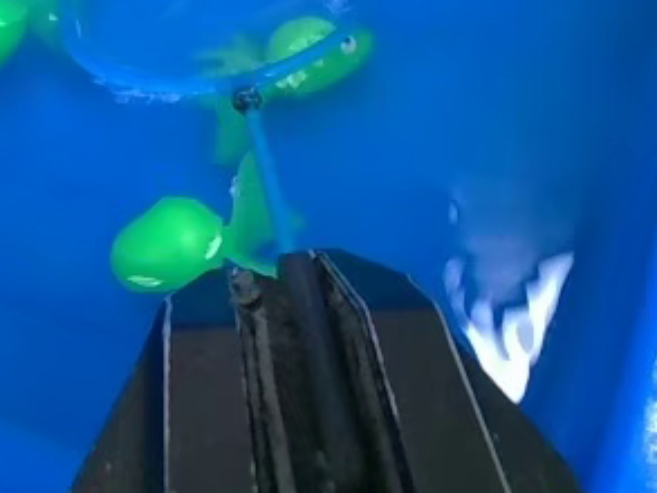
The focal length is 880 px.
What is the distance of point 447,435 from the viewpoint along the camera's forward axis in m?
0.064

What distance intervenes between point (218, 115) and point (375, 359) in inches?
4.63

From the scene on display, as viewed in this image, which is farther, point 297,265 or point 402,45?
point 402,45

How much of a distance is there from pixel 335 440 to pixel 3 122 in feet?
0.489

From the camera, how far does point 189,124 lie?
7.10 inches

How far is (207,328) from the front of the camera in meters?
0.073

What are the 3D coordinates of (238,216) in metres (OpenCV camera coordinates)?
(-0.018, -0.006, 0.171)

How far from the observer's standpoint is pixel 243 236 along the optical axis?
16.9 centimetres

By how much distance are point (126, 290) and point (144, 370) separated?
0.106 meters

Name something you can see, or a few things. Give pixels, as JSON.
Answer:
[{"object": "net", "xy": [267, 200]}]

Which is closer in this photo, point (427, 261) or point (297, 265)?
point (297, 265)

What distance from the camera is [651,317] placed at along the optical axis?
101 millimetres

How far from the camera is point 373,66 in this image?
0.585ft

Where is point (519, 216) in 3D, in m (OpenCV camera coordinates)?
(0.035, -0.005, 0.167)

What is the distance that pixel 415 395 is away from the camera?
0.067m

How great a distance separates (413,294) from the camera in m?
0.078
